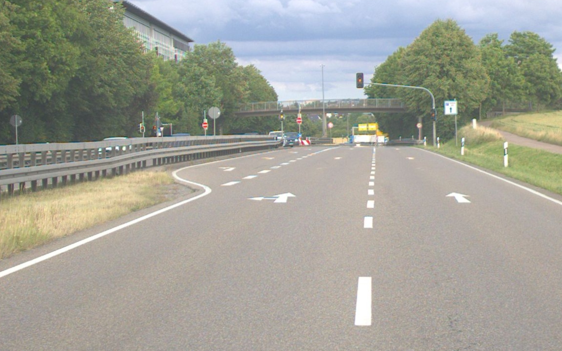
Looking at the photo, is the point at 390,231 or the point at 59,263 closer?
the point at 59,263

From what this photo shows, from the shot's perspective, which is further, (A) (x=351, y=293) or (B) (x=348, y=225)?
(B) (x=348, y=225)

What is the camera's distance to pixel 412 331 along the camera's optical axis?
12.3 metres

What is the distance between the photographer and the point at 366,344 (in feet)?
38.1

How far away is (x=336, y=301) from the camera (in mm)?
14295

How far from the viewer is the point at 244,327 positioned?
12627mm

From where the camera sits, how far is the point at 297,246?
67.3 feet

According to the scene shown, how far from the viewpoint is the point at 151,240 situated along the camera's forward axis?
70.9 ft

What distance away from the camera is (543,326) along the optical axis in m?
12.7

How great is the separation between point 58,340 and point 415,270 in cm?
631

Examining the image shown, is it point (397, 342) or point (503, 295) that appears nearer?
point (397, 342)

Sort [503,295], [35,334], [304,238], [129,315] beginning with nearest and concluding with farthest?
1. [35,334]
2. [129,315]
3. [503,295]
4. [304,238]

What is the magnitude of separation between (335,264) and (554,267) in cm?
232

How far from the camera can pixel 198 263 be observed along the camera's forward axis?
18247 millimetres

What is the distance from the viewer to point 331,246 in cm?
2054

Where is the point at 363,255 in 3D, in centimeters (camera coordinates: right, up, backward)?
(94, -90, -1917)

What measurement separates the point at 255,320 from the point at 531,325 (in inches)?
82.6

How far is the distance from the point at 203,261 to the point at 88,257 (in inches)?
57.2

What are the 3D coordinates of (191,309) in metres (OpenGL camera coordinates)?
(-0.73, -1.08, -13.72)

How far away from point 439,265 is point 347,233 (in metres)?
5.04

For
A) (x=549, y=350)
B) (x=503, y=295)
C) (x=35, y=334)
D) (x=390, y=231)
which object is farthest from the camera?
(x=390, y=231)

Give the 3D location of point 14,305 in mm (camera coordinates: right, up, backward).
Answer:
(-2199, -1068, -14001)

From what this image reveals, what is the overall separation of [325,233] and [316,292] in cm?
779
